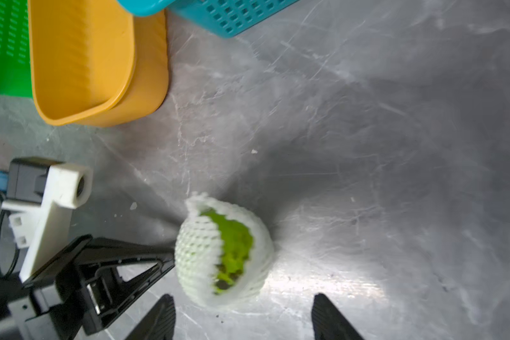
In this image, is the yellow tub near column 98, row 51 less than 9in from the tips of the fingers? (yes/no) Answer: No
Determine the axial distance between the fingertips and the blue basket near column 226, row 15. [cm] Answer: 16.7
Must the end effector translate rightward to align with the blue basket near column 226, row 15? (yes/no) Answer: No
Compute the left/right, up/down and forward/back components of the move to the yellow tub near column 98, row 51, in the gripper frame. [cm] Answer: left: 20.1; up: 11.0; forward: 28.8
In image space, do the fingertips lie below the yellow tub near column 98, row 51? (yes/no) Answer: Yes
